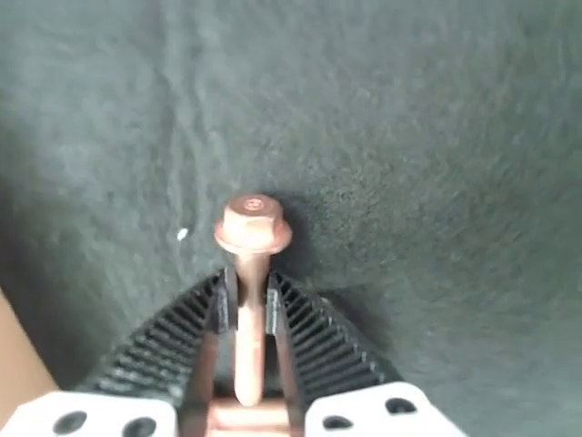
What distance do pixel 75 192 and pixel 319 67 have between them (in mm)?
95

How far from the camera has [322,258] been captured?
147 millimetres

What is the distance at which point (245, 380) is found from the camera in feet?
0.502

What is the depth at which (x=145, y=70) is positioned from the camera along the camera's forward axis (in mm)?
127

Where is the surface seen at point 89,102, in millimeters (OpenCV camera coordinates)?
(-62, -36, 133)

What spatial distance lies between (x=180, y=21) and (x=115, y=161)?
0.167ft

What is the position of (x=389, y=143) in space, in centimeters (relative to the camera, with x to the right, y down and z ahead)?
(3.2, -2.2, 12.7)

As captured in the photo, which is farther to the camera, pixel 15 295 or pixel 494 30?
pixel 15 295

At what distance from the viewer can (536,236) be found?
136 mm

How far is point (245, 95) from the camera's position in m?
0.127

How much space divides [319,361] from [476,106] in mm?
84

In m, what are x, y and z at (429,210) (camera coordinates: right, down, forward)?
(0.048, -0.001, 0.136)

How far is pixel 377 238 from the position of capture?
14.2 cm

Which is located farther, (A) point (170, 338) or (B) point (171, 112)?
(B) point (171, 112)

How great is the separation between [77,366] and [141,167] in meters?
0.100

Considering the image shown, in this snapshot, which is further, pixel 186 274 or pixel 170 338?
pixel 186 274

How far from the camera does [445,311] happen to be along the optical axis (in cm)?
15.1

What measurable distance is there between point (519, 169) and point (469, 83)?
0.033m

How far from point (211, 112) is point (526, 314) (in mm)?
130

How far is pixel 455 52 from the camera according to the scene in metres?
0.114

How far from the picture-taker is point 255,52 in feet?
0.397
